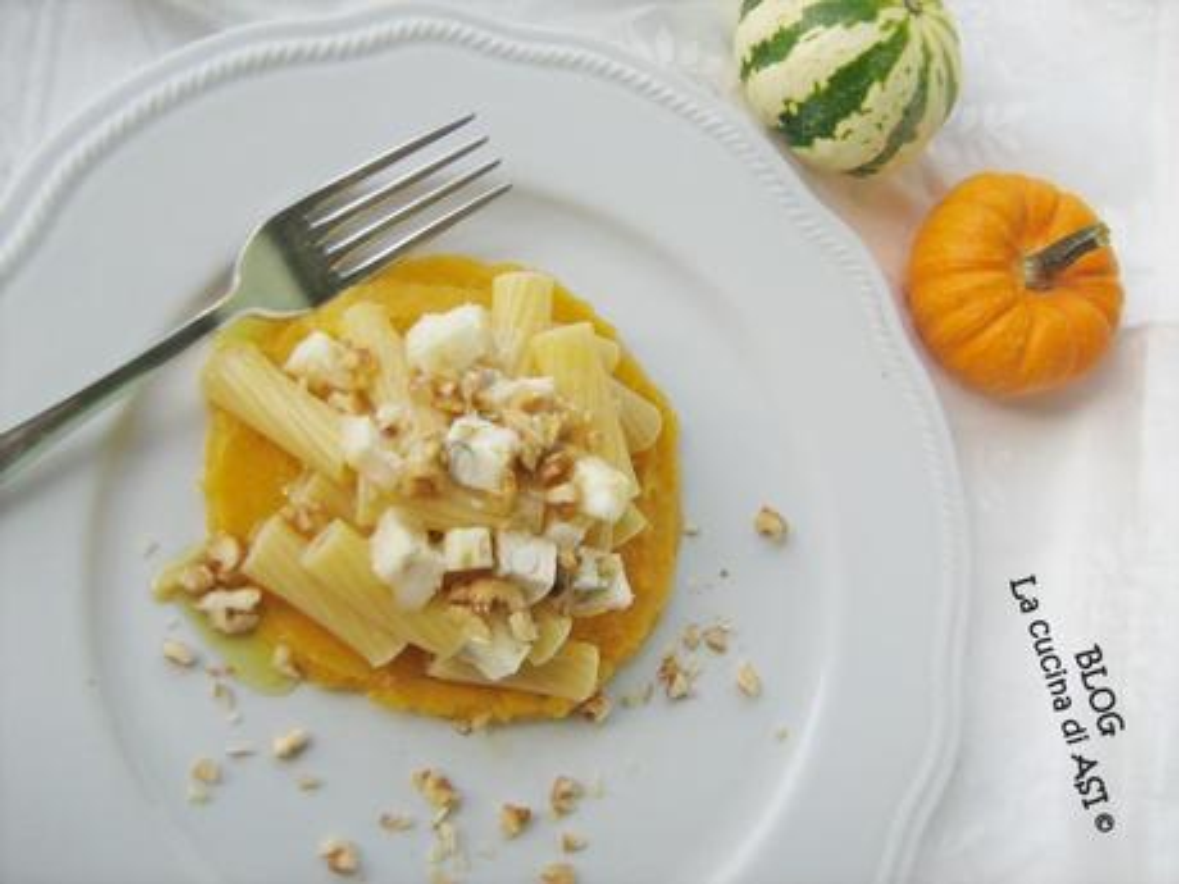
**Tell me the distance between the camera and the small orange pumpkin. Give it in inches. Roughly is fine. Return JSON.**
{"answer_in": 23}

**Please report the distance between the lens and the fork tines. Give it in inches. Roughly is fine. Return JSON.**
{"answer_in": 22}

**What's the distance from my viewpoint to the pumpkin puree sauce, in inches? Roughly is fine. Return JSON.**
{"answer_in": 21}

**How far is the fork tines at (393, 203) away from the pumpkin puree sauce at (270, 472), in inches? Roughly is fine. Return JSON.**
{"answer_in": 3}

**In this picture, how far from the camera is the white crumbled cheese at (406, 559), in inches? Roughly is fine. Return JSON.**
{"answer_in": 20}

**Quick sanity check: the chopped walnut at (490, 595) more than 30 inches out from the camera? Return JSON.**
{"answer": false}

